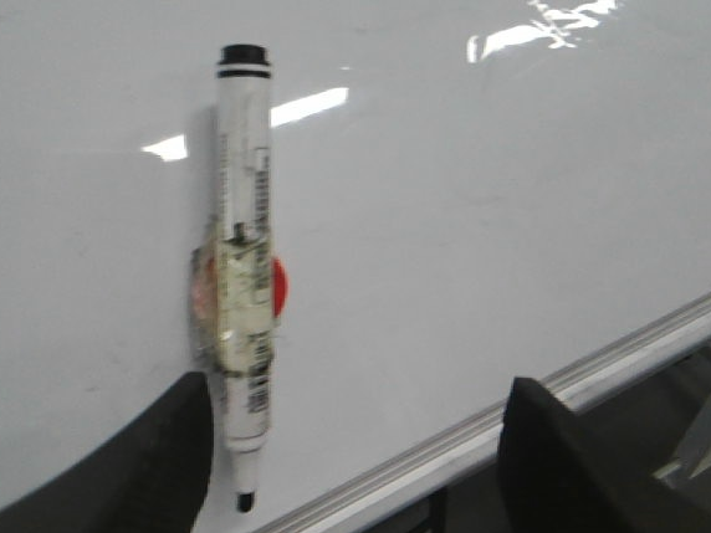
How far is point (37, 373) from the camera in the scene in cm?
18.9

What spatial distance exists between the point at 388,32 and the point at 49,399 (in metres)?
0.162

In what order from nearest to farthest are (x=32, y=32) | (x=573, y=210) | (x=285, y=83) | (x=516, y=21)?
(x=32, y=32) → (x=285, y=83) → (x=516, y=21) → (x=573, y=210)

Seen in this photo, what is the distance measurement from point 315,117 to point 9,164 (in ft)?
0.306

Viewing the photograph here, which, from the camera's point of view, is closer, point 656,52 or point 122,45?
point 122,45

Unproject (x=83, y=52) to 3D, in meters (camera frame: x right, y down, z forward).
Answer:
(-0.080, -0.063, 0.180)

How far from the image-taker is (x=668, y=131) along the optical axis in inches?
10.30

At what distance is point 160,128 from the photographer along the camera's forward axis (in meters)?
0.191

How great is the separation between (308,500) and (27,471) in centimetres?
9.3

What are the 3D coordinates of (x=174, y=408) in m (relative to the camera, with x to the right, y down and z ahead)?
(-0.028, 0.022, 0.096)

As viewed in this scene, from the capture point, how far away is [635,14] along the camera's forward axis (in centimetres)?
24.7

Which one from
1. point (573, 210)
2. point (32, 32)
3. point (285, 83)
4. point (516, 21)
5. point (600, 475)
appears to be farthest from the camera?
point (573, 210)

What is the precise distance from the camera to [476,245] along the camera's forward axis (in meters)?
0.237

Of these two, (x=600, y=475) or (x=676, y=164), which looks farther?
(x=676, y=164)

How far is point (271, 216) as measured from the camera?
208 mm

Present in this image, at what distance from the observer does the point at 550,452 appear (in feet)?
0.302

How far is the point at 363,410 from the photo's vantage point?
23.0 centimetres

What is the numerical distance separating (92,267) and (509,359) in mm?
159

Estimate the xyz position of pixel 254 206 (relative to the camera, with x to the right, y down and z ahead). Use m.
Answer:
(-0.030, -0.018, 0.180)

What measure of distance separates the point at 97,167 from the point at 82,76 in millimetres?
27

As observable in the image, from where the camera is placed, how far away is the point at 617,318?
267 mm

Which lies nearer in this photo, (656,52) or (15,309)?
(15,309)

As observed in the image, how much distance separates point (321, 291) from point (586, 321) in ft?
0.390
